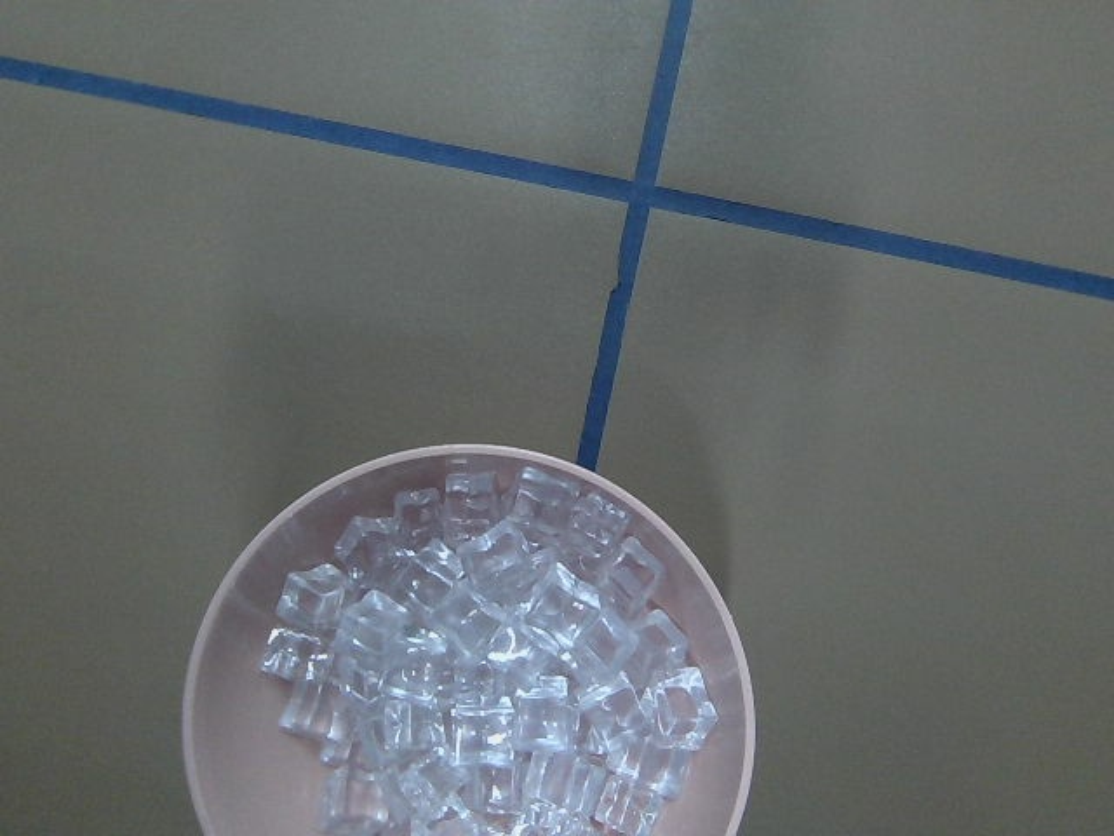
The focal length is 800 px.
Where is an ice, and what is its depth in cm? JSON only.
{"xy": [310, 601], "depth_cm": 32.6}
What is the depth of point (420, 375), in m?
0.378
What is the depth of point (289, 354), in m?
0.379
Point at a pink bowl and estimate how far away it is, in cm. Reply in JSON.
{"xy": [256, 775], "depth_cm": 31.7}
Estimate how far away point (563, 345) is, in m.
0.377
